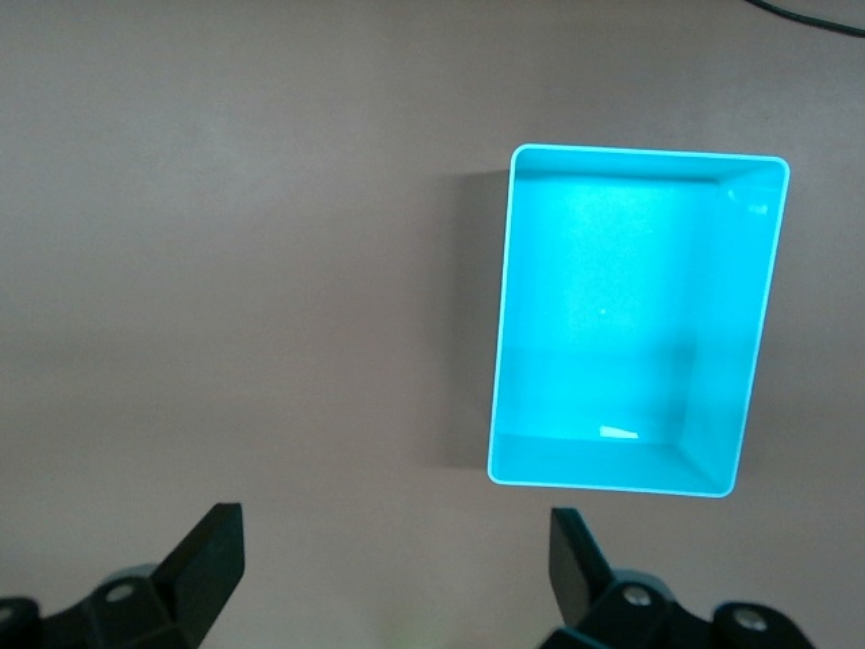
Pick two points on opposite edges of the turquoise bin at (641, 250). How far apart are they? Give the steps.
True span ≈ 25.1 cm
Opposite edges: (501, 310), (761, 329)
Span in the image = sqrt((761 - 501)^2 + (329 - 310)^2) = 261 px
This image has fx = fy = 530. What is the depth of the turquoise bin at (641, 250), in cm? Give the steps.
Depth = focal length * true span / span in the image = 530 * 25.1 / 261 = 51.0 cm
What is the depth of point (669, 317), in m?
0.575
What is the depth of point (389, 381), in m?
0.604
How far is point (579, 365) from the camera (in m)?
0.591
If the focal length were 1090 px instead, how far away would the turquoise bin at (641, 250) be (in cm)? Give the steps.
Depth = focal length * true span / span in the image = 1090 * 25.1 / 261 = 104.8 cm
